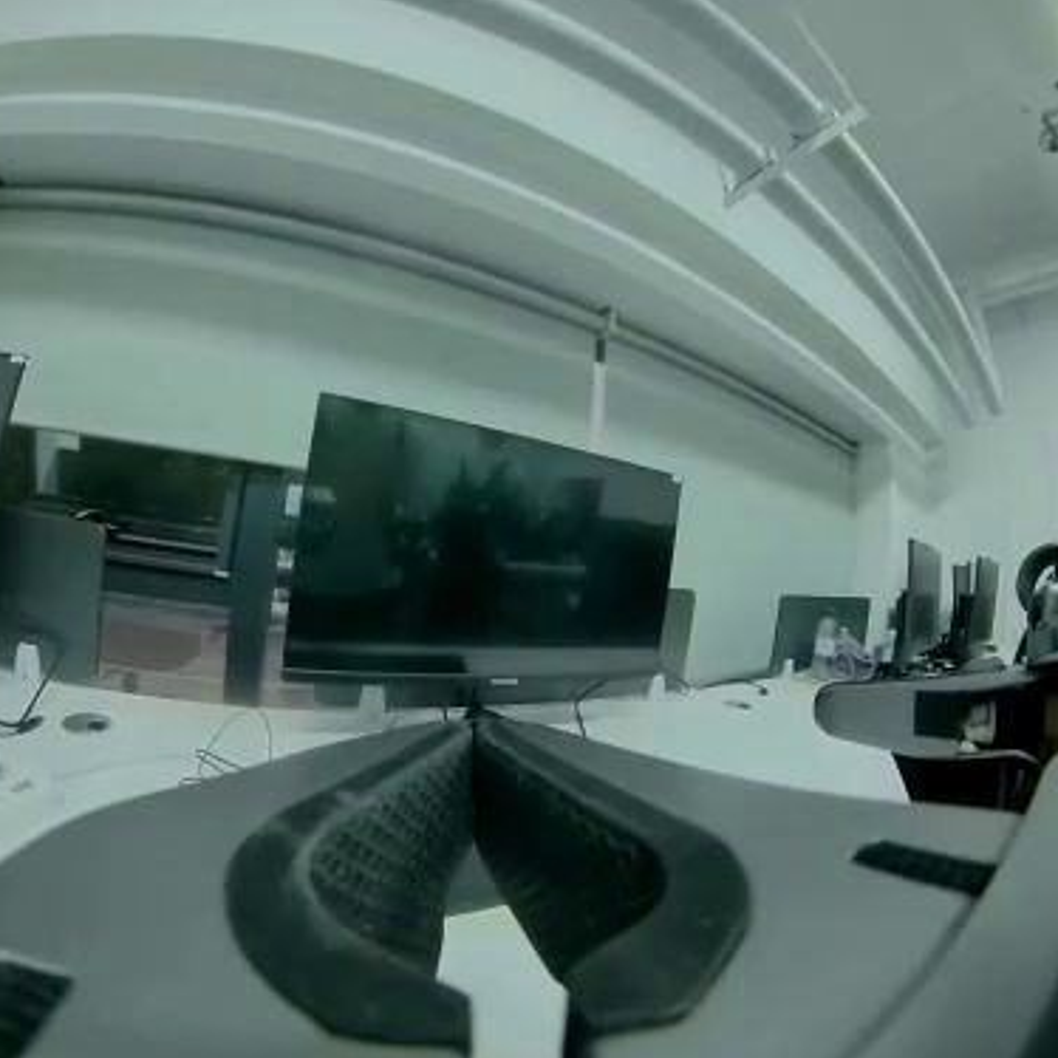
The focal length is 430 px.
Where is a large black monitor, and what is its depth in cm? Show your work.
Location: (468, 553)
Edges: (468, 681), (499, 431)
Apparent size = √((499 − 468)² + (681 − 431)²) = 252 px
True size ≈ 35.6 cm
Depth = focal length × true size ÷ apparent size = 430 × 35.6 ÷ 252 = 60.7 cm
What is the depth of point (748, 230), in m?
1.101
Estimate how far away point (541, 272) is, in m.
1.063
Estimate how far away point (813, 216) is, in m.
0.858
